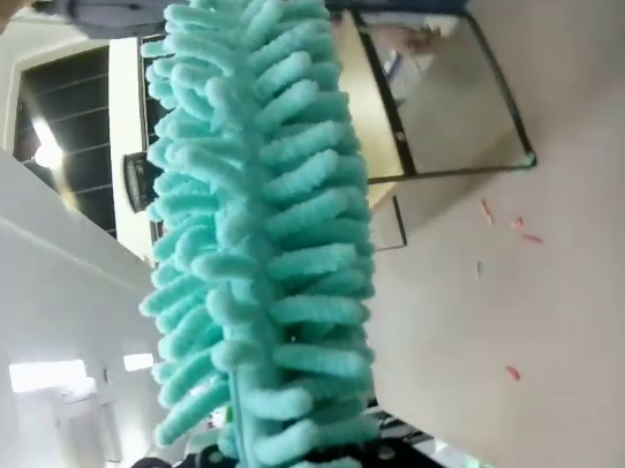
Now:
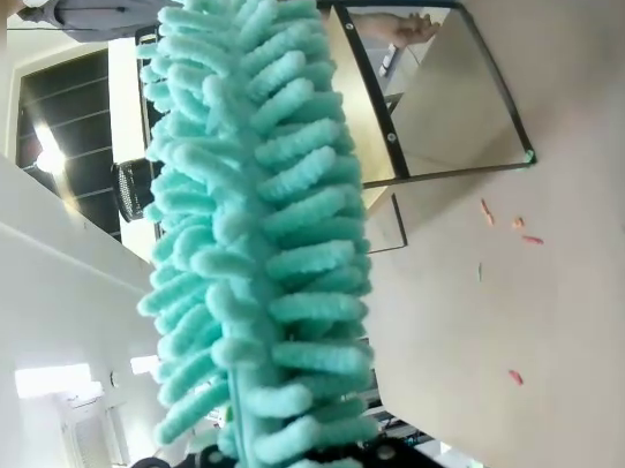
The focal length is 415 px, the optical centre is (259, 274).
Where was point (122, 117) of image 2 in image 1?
[121, 114]
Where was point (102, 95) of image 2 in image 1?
[101, 91]
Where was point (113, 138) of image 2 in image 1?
[110, 136]
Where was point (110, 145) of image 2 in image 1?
[107, 142]
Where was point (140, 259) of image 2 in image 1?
[135, 256]
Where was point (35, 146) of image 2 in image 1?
[33, 141]
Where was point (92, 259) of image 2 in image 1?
[89, 256]
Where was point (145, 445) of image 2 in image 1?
[139, 441]
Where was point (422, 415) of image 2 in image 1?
[420, 413]
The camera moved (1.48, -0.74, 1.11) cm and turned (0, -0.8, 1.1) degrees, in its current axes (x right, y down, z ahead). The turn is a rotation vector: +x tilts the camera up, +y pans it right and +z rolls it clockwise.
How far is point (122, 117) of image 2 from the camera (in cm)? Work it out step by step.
Same point in image 1: (121, 114)
Lens distortion: too large to triangulate
Depth by eye ~ 560.1 cm
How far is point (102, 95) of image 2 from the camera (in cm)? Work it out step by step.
Same point in image 1: (101, 91)
Lens distortion: too large to triangulate
Depth by eye ~ 558.1 cm
